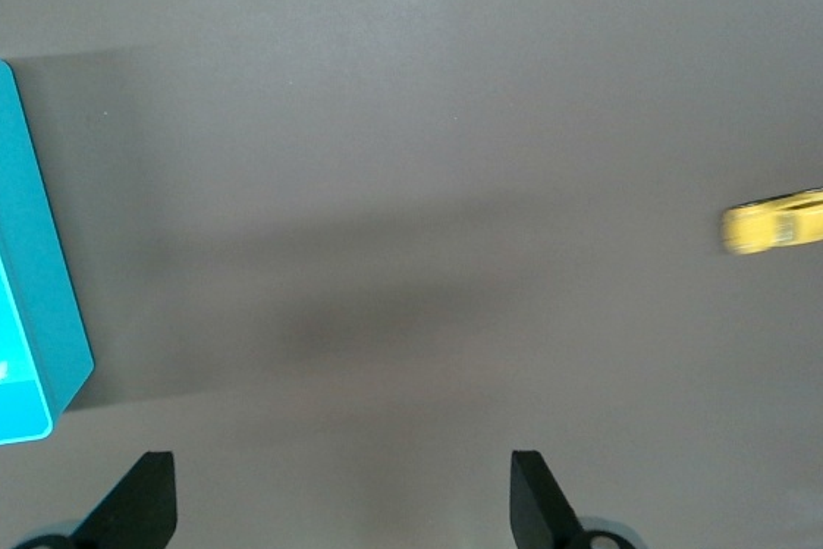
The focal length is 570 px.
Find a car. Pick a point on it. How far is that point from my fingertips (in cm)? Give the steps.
Where the fingertips would meet: at (345, 462), depth ≈ 16.4 cm
Car: at (784, 222), depth ≈ 53.4 cm
Forward = object depth - fingertip depth = 53.4 - 16.4 = 37.0 cm
Right of the fingertips ≈ 39.2 cm
Down from the fingertips ≈ -8.6 cm
Straight-line distance = √(forward² + right² + down²) = √(37.0² + 39.2² + (-8.6)²) = 54.6 cm
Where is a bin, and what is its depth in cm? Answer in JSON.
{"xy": [47, 300], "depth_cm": 49.2}
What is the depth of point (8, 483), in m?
0.601
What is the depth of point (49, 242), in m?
0.510
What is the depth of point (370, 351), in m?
0.572
